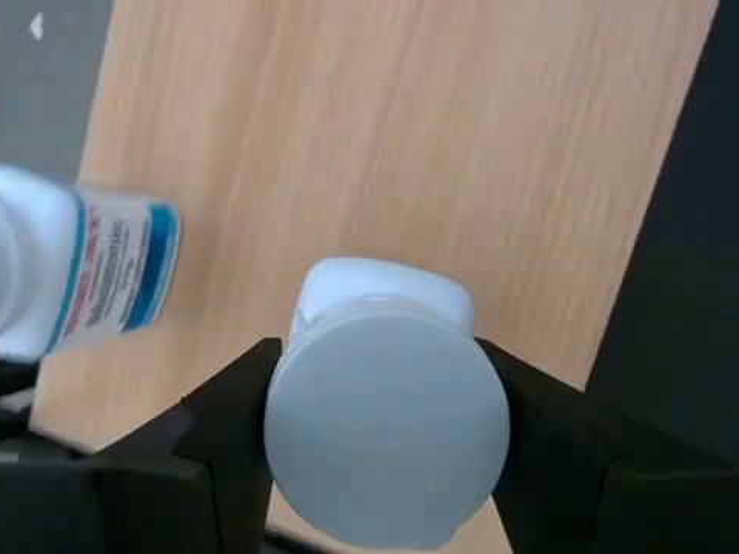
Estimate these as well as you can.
* **more distant of the point at 427,94 / the white medicine bottle located at 384,403:** The point at 427,94
* **the point at 368,499 depth value:** 8.0 cm
* **depth of the point at 262,527:** 8.0 cm
* **distance from camera to the point at 139,146:** 17.9 cm
* **the point at 427,94 → the white medicine bottle located at 384,403 length:** 11.8 cm
